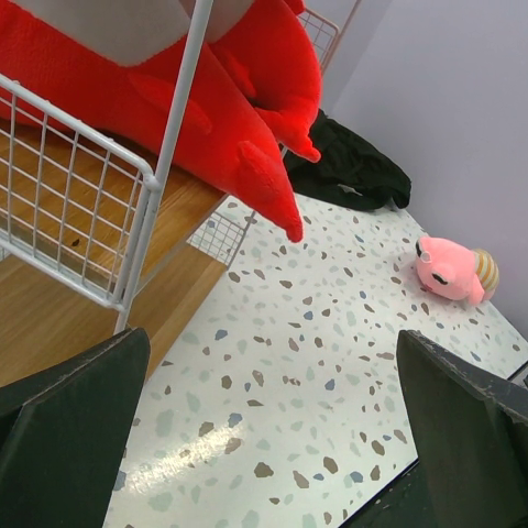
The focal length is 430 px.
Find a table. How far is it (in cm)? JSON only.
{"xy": [272, 439], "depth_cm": 44.4}
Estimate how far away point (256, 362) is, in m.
0.50
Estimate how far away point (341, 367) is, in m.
0.55
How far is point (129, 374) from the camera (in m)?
0.13
